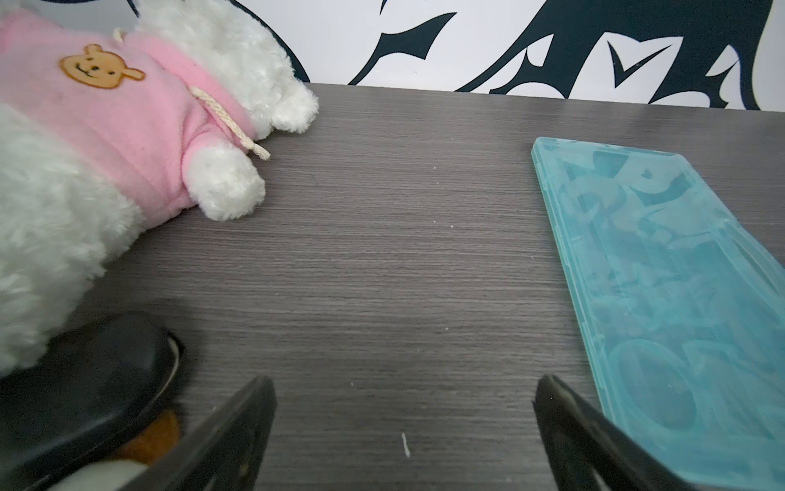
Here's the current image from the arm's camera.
wrist-cam vertical offset from the tool axis to the plush bear = 74 mm up
approach-axis distance from the jaw tips to the teal case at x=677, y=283 = 105 mm
forward gap from the gripper tips along the approach axis to the plush bear = 129 mm
gripper lateral delta to the plush bear = 169 mm to the left
